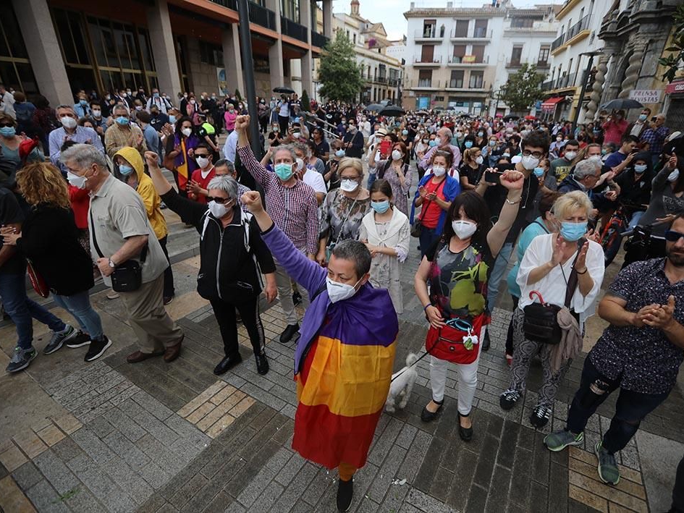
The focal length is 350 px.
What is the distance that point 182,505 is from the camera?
244 cm

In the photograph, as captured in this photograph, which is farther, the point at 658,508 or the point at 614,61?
the point at 614,61

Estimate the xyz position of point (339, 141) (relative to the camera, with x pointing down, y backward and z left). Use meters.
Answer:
(-3.13, -9.47, 0.06)

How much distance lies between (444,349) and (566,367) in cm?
113

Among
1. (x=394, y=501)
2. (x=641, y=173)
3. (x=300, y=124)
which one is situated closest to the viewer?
(x=394, y=501)

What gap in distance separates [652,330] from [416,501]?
194cm

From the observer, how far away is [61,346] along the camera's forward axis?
401 cm

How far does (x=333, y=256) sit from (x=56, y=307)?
4694 mm

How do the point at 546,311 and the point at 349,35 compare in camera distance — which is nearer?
the point at 546,311

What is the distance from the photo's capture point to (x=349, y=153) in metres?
9.91

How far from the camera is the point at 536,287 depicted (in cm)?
270

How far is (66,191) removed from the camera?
3.34 metres

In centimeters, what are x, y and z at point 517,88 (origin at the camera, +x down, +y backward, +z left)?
(-1781, -3625, -1863)

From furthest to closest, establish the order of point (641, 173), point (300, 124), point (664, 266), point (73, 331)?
point (300, 124), point (641, 173), point (73, 331), point (664, 266)

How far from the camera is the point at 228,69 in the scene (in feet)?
68.0

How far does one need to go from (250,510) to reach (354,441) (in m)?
0.95

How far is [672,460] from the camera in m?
2.68

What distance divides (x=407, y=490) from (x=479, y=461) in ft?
2.08

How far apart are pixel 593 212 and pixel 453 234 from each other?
1007mm

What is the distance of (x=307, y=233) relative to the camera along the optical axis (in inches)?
155

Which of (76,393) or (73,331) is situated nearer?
(76,393)

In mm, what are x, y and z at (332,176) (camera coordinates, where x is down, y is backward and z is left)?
(-1662, -7286, 183)

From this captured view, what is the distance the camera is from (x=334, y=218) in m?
3.91
